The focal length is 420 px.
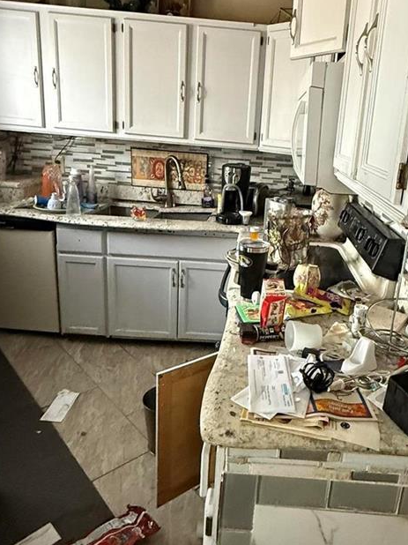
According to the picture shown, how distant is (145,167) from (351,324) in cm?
239

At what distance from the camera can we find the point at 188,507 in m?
1.94

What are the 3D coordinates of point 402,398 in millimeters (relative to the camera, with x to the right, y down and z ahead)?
(478, 298, 976)

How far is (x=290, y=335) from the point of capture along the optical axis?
1363 millimetres

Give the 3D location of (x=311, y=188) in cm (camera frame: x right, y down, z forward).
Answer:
(86, -67, 320)

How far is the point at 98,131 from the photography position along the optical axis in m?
3.08

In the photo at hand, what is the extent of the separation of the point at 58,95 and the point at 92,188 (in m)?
0.69

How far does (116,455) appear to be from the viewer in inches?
88.0

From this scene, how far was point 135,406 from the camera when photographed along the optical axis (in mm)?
2575

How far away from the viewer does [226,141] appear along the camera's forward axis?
3.00 meters

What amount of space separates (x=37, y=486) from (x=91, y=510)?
0.98ft

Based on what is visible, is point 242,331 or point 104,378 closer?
point 242,331

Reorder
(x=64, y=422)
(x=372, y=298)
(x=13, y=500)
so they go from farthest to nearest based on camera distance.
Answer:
(x=64, y=422) → (x=13, y=500) → (x=372, y=298)

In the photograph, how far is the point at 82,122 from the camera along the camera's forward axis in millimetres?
3076

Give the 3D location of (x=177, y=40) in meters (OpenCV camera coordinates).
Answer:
(-0.16, -1.58, 2.81)

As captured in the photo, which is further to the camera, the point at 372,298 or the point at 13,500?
the point at 13,500

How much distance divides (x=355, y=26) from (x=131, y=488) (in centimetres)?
211

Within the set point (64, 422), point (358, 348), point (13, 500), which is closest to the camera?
point (358, 348)

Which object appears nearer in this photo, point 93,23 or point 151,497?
point 151,497

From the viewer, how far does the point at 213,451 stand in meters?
1.18

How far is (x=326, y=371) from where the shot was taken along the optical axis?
1.13 metres

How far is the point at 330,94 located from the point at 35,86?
229 centimetres

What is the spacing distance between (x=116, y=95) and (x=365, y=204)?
77.8 inches
